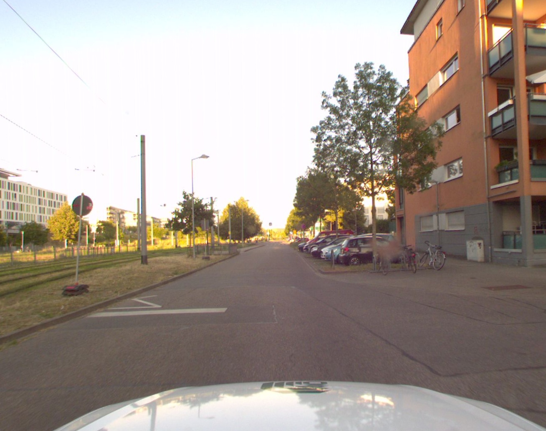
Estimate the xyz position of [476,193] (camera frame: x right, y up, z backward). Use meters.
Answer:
(10.04, 1.07, -19.69)

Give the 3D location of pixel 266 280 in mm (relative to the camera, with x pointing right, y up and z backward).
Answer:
(-220, -2397, -15017)

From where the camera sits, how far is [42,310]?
353 inches

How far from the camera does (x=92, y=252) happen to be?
119ft

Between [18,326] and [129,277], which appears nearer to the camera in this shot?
[18,326]

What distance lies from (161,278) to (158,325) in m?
9.27

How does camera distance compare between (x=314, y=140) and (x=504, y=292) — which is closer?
(x=504, y=292)

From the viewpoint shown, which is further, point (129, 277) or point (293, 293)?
point (129, 277)

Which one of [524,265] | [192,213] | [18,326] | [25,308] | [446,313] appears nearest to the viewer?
[18,326]

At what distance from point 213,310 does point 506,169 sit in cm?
1479

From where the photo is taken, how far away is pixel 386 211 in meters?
77.7

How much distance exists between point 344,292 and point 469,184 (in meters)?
12.6

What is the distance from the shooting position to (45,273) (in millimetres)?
19122

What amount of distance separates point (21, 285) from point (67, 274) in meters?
4.19

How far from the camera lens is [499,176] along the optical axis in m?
18.2

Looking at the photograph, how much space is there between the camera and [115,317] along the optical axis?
8495 mm

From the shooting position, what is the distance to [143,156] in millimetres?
24314

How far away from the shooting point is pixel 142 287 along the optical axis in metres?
13.4

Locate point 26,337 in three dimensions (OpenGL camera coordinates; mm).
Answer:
(-4011, -1980, -6754)

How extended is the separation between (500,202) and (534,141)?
11.2 ft

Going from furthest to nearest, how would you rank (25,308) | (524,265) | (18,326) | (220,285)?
(524,265) → (220,285) → (25,308) → (18,326)

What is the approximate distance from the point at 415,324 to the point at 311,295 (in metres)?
4.16

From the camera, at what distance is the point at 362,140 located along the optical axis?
16892 millimetres
